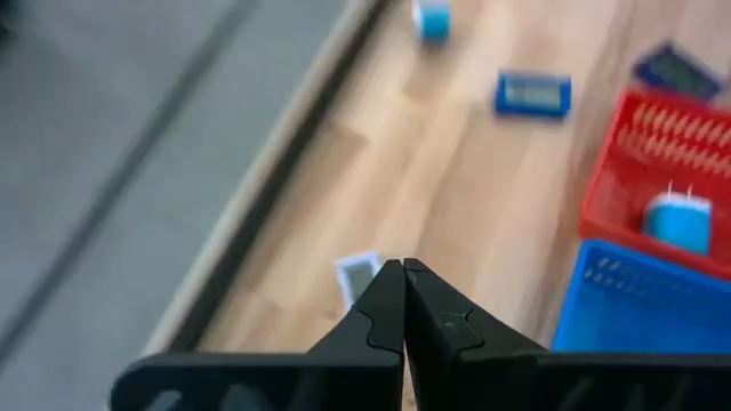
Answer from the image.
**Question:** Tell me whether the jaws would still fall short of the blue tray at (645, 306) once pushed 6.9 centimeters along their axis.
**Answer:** Yes.

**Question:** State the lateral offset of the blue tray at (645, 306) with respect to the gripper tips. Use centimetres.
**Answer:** Right 18.8 centimeters.

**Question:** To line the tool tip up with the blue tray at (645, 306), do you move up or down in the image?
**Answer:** Down.

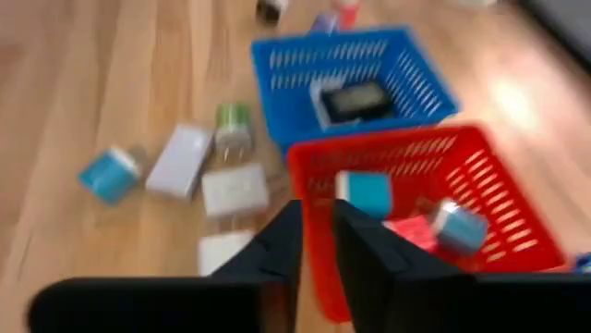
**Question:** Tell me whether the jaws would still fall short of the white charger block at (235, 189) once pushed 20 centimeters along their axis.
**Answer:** No.

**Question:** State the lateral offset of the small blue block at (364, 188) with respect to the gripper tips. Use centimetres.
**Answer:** Right 4.1 centimeters.

